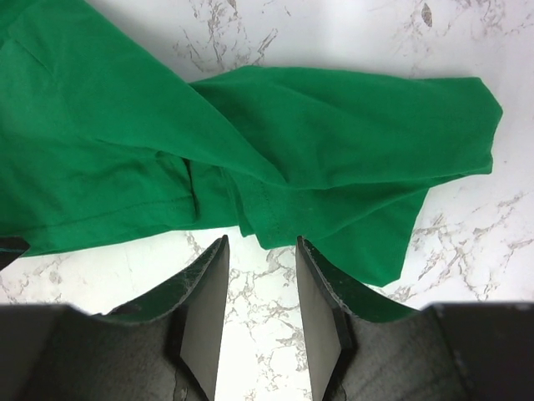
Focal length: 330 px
Operator: Robot, how far are your fingertips from the cloth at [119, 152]?
Robot: 15.0 cm
